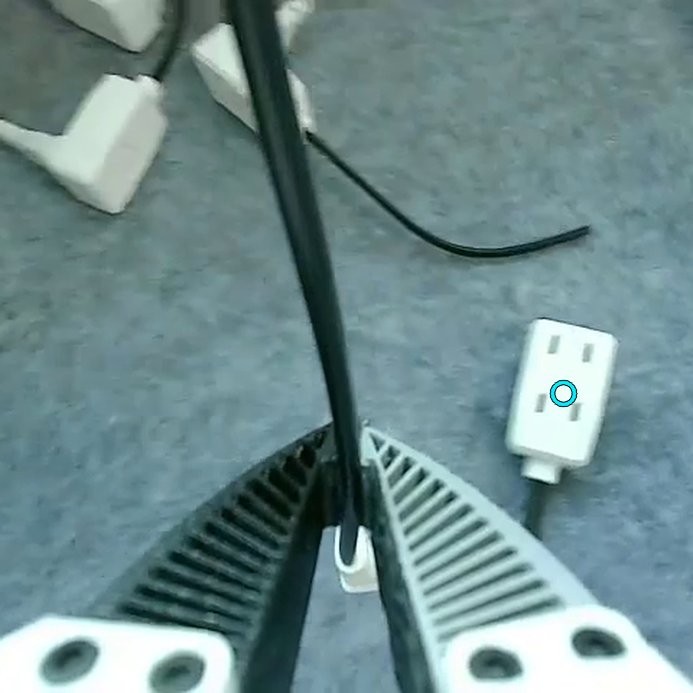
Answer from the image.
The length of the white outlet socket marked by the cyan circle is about 6 cm.
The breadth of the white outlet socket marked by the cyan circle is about 3 cm.
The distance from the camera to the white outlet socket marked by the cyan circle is 23 cm.
